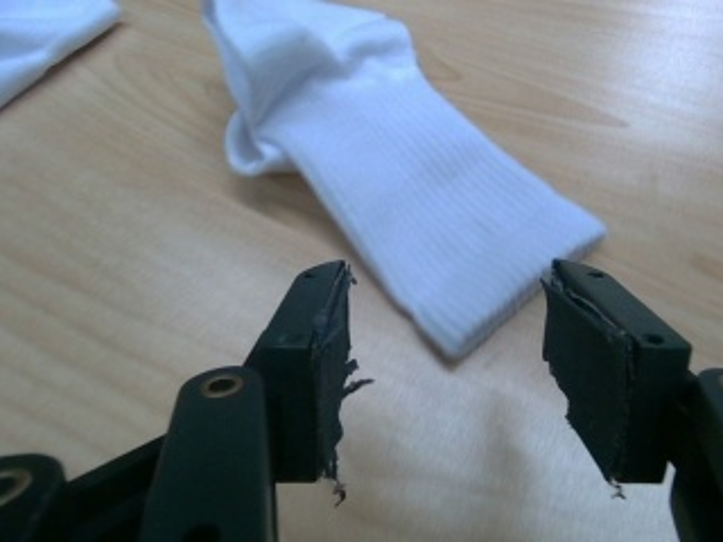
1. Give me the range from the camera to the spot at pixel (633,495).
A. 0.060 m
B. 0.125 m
B. 0.125 m
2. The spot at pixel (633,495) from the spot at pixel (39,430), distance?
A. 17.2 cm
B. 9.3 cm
A. 17.2 cm
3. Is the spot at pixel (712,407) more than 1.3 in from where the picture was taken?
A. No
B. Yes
B. Yes
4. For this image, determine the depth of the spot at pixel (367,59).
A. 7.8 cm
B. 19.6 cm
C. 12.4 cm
B. 19.6 cm
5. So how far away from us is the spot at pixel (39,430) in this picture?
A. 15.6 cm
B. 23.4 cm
A. 15.6 cm
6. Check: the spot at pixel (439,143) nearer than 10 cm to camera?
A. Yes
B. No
B. No
